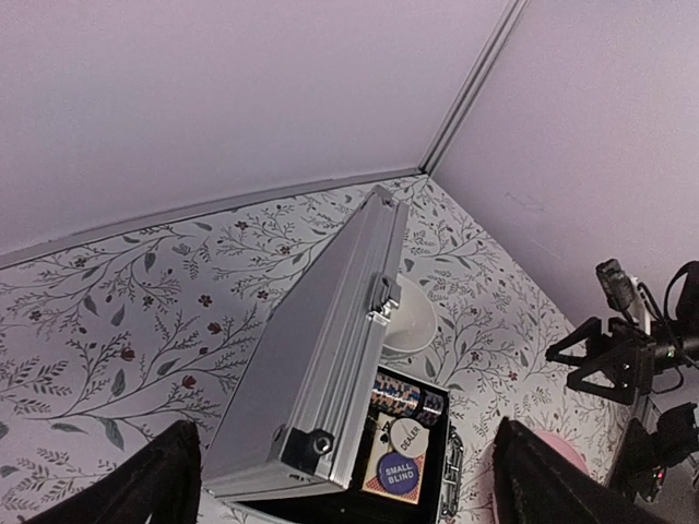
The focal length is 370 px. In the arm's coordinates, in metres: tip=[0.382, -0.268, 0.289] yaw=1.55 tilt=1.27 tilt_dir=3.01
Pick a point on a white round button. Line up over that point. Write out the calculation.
White round button: at (409, 436)
Spot straight below the gripper: (298, 480)
Gap right in the image ≈ 0.164 m
Gap up in the image ≈ 0.097 m
Image right, in the arm's axes = (cos(yaw), sin(yaw)) = (cos(1.55), sin(1.55)) = (0.021, 1.000)
Image up, in the arm's axes = (-sin(yaw), cos(yaw)) = (-1.000, 0.021)
Move = gap right × image right + gap up × image up = 0.164 × (0.021, 1.000) + 0.097 × (-1.000, 0.021) = (-0.094, 0.166) m
Goal = tip + move = (0.382, -0.268) + (-0.094, 0.166) = (0.288, -0.102) m
Length of the move = √((-0.094)² + 0.166²) = 0.191 m
Already lined up (within 0.02 m)? 0.191 ≥ 0.02, so no
